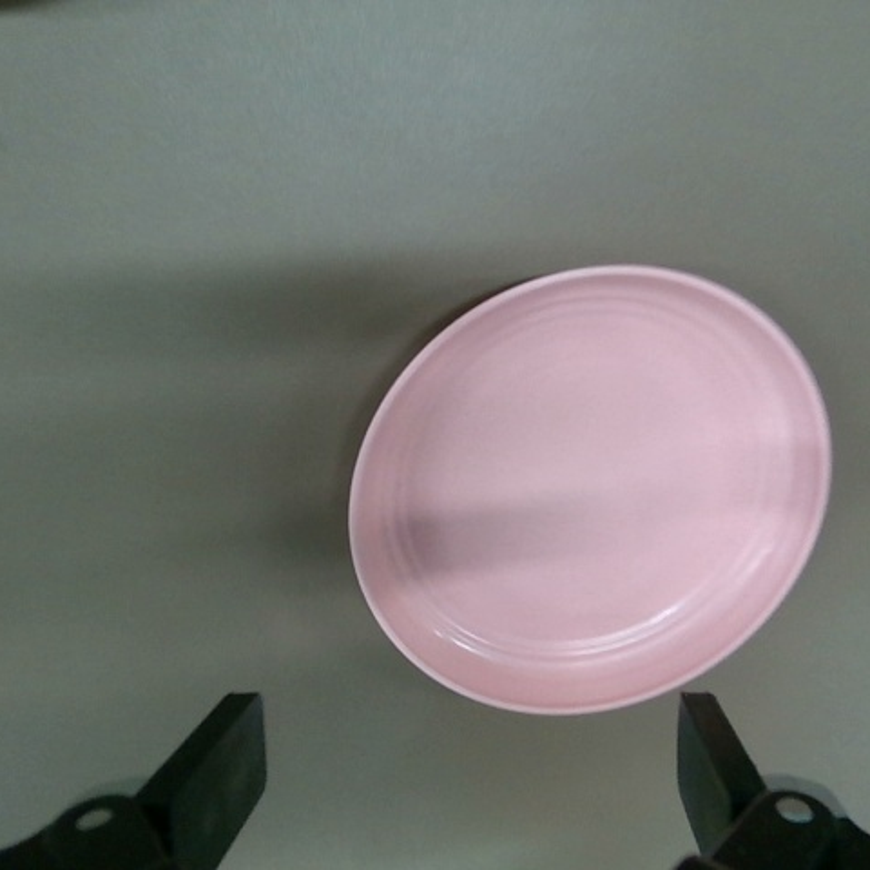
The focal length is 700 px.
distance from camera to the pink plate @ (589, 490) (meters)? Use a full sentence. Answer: The z-distance from the camera to the pink plate @ (589, 490) is 0.299 m.
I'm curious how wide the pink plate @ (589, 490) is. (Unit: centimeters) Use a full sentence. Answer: The real width of the pink plate @ (589, 490) is roughly 19.3 cm.
